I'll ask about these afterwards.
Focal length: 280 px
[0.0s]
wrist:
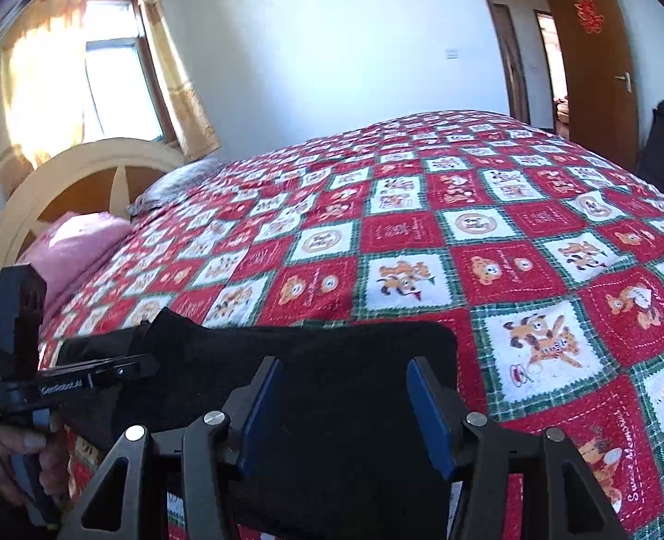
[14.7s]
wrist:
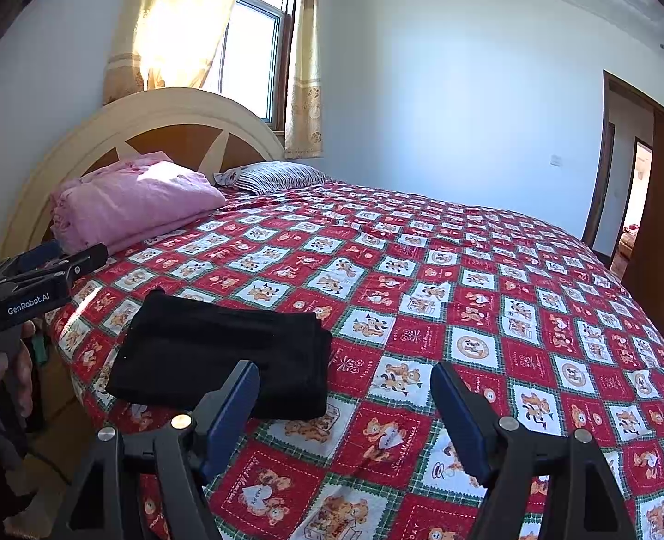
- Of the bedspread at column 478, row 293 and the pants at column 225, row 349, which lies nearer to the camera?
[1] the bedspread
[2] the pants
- [2] the pants
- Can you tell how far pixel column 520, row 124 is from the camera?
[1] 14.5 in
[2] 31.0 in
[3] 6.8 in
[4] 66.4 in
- [4] 66.4 in
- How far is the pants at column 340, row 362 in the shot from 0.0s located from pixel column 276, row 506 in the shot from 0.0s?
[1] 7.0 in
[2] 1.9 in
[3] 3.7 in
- [3] 3.7 in
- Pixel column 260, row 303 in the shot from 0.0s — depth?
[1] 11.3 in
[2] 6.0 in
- [1] 11.3 in
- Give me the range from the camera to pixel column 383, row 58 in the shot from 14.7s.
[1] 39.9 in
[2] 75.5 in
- [2] 75.5 in
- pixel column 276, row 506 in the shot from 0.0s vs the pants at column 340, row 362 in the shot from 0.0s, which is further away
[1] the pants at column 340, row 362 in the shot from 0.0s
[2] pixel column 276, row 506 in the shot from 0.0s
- [1] the pants at column 340, row 362 in the shot from 0.0s
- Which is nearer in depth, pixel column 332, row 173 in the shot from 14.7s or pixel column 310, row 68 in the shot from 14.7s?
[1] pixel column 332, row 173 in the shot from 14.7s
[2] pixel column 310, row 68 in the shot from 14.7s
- [2] pixel column 310, row 68 in the shot from 14.7s
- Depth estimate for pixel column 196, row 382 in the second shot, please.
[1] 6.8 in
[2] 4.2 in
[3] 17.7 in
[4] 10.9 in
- [4] 10.9 in
